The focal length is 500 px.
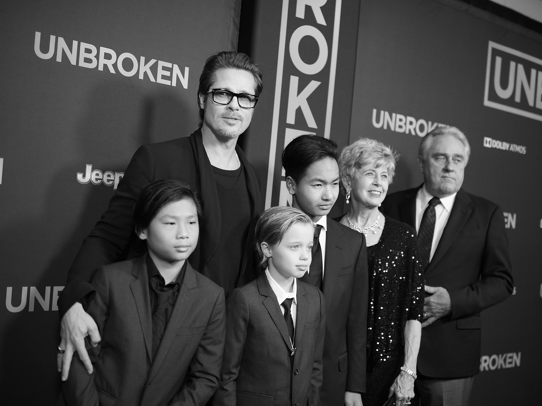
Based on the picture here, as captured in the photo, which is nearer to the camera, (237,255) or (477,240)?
(237,255)

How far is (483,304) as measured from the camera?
275cm

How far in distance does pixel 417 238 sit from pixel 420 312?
0.48 m

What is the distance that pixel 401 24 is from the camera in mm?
3813

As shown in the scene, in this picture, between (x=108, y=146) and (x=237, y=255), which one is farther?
(x=108, y=146)

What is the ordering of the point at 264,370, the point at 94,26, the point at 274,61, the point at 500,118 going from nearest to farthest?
the point at 264,370 < the point at 94,26 < the point at 274,61 < the point at 500,118

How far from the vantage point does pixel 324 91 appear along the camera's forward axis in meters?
3.27

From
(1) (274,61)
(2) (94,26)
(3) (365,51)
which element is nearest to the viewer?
(2) (94,26)

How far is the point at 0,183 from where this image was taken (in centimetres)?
235

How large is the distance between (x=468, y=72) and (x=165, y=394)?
11.8 feet

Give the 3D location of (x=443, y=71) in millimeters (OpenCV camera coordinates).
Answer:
(1384, -1061, 4045)

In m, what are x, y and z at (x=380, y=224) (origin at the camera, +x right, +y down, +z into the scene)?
(0.53, 0.10, 2.46)

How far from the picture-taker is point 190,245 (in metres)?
1.77

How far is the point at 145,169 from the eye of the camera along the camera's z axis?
201 cm

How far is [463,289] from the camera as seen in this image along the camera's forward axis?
2.77 meters

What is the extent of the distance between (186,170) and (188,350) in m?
0.73

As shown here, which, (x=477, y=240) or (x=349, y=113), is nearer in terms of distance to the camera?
(x=477, y=240)

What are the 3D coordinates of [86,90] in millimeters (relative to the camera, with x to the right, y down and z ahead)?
(-928, -564, 2535)

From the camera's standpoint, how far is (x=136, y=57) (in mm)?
2677

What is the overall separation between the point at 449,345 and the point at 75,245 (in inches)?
81.6

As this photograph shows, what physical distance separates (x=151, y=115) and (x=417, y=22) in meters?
2.32

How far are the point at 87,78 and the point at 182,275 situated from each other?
129cm

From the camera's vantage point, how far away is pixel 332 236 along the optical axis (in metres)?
2.27
